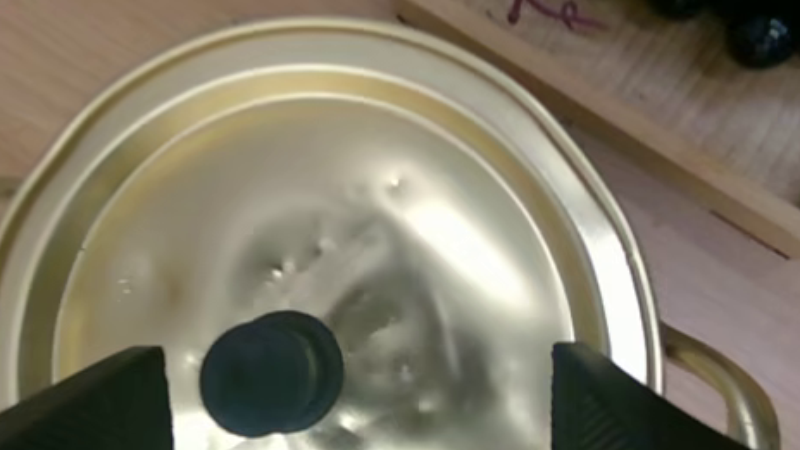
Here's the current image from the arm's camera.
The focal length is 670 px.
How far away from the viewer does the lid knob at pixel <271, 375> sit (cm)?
13.6

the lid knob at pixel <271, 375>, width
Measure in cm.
3.2

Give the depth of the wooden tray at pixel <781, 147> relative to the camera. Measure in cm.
21.7

